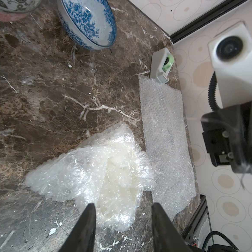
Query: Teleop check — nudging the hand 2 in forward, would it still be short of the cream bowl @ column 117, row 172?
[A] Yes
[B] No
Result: A
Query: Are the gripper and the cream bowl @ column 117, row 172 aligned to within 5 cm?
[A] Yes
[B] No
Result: B
